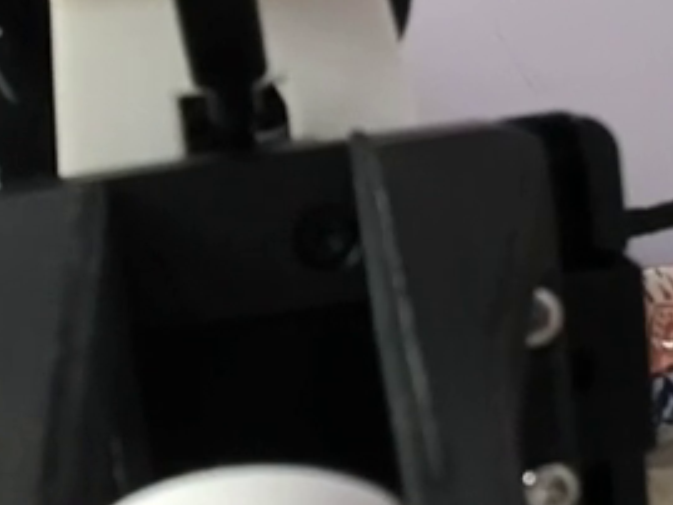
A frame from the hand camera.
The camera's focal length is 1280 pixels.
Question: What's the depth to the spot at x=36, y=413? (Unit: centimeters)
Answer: The camera is 11.2 cm from the spot at x=36, y=413.

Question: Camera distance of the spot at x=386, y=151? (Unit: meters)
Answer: Its depth is about 0.139 m.

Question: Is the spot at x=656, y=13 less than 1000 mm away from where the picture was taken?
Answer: Yes

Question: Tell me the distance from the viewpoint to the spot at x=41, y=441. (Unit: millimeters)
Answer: Close to 109 mm.

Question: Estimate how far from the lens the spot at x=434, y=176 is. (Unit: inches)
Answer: Looks like 5.4 in.

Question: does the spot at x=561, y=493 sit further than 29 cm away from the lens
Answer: No

